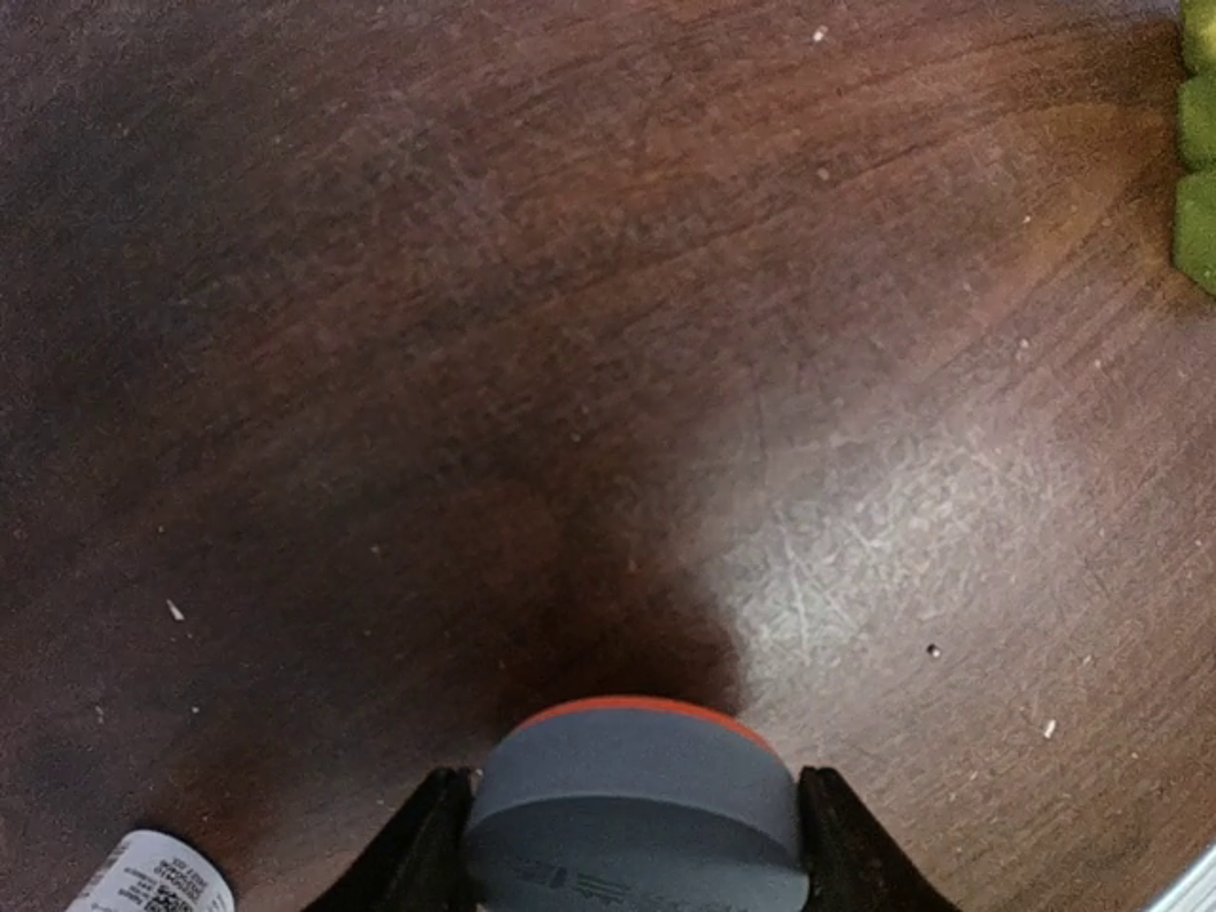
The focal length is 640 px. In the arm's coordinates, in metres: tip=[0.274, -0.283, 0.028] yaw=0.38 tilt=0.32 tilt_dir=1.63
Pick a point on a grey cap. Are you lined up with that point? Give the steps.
Grey cap: pixel (637, 798)
Spot straight below the gripper: (632, 807)
Error right in the picture ≈ -0.001 m
Error up in the picture ≈ 0.018 m
Picture right, in the arm's axes = (cos(yaw), sin(yaw)) = (cos(0.38), sin(0.38)) = (0.929, 0.371)
Picture up, in the arm's axes = (-sin(yaw), cos(yaw)) = (-0.371, 0.929)
Move = error right × picture right + error up × picture up = -0.001 × (0.929, 0.371) + 0.018 × (-0.371, 0.929) = (-0.008, 0.016) m
New position = tip + move = (0.274, -0.283) + (-0.008, 0.016) = (0.266, -0.267) m
Distance to move = √((-0.008)² + 0.016²) = 0.018 m
Lined up (within 0.02 m)? 0.018 < 0.02, so yes
